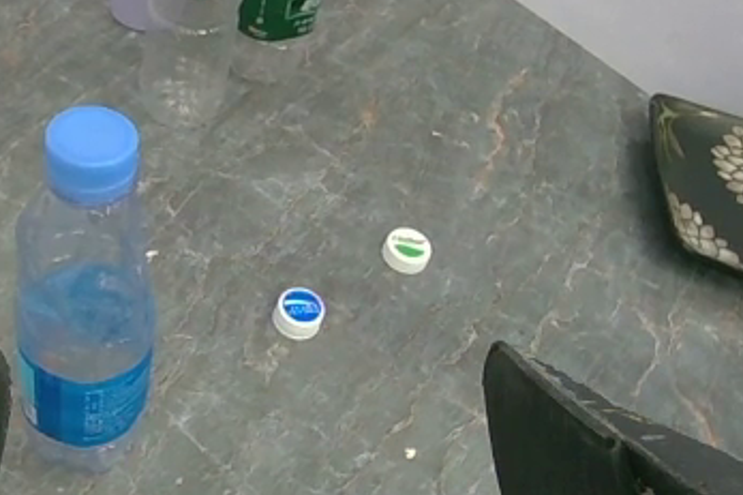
(1) which is smaller irl, the blue cap at [88, 138] or the bottle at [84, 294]
Return JSON.
Solution: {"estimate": "blue cap"}
(2) To move the bottle at [84, 294] onto the spot where the blue cap at [88, 138] is, which way and how far in camera left/right, up/down and forward/back? Measure in cm. Use signs: + is right and up and forward. Return JSON.
Solution: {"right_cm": 0.8, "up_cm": 5.5, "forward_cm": -3.4}
